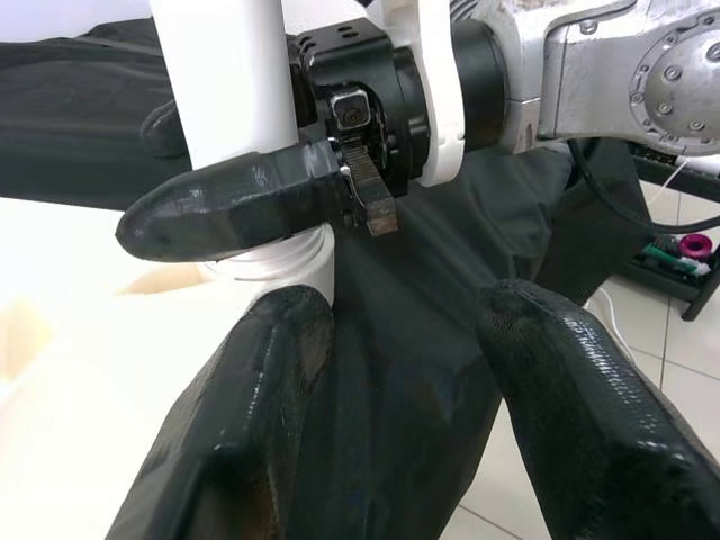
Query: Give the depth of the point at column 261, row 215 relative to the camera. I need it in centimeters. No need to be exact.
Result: 13 centimeters
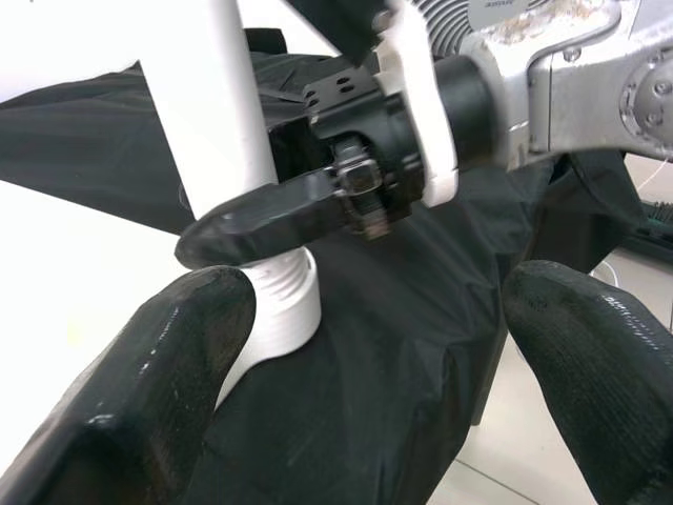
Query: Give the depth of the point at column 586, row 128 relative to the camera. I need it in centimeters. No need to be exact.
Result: 15 centimeters
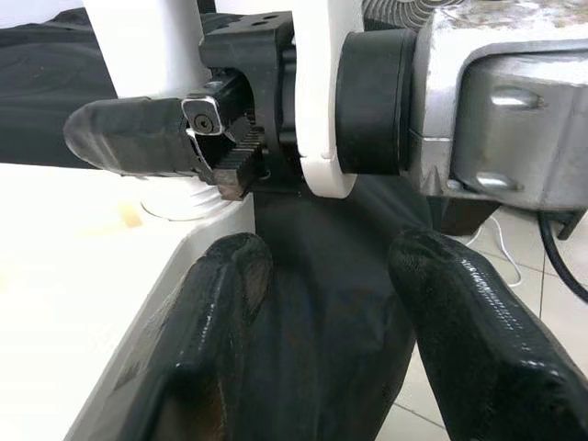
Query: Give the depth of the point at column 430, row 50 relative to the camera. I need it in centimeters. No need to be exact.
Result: 9 centimeters
